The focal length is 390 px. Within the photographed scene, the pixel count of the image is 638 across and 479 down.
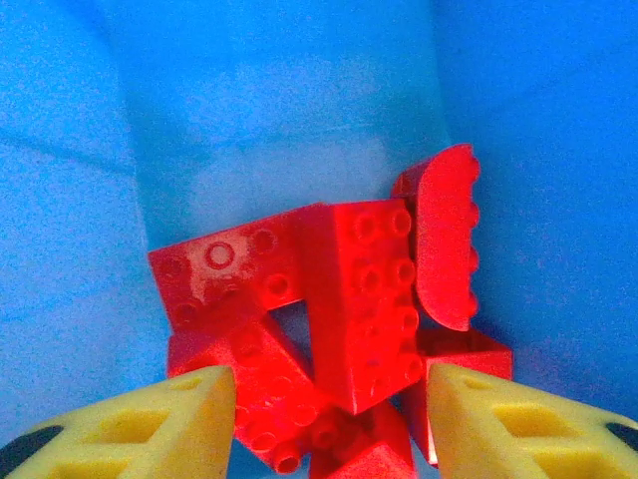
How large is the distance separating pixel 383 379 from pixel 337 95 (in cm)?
10.8

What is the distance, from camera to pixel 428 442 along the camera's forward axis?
0.134 metres

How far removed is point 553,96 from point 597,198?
3.1 cm

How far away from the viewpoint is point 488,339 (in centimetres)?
14.3

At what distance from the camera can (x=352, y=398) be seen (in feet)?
0.400

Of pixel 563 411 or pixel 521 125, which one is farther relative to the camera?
pixel 521 125

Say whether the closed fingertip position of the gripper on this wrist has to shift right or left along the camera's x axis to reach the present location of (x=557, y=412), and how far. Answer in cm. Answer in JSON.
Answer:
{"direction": "right", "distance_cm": 3.9}

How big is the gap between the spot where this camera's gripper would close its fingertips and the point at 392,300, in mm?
43

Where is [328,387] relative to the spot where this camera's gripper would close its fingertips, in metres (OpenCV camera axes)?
(0.000, 0.014, 0.037)

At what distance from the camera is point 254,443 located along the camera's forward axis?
12.8 centimetres

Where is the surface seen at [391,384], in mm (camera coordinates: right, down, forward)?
(22, 48, 129)

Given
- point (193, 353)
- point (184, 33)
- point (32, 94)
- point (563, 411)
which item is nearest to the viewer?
point (563, 411)

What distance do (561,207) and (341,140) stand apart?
0.273 feet

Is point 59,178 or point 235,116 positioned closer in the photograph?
point 59,178

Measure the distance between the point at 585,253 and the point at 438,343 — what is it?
2.34 inches

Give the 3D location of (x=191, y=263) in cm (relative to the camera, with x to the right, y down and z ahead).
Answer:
(-4.5, 0.8, 13.3)

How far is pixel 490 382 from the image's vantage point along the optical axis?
0.255 feet

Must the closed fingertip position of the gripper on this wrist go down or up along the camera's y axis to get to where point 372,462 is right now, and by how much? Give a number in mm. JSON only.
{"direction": "down", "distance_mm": 37}

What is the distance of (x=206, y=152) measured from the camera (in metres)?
0.152

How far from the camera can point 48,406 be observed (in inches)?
3.22

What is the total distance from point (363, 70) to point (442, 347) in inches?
4.38

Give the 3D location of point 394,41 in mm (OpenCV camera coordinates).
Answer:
(28, -80, 157)

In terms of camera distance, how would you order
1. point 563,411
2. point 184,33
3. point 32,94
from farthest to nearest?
point 184,33
point 32,94
point 563,411

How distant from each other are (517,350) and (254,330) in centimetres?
9.0

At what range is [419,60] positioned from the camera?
15.9cm

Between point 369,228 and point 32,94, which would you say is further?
point 369,228

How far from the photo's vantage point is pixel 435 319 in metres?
0.133
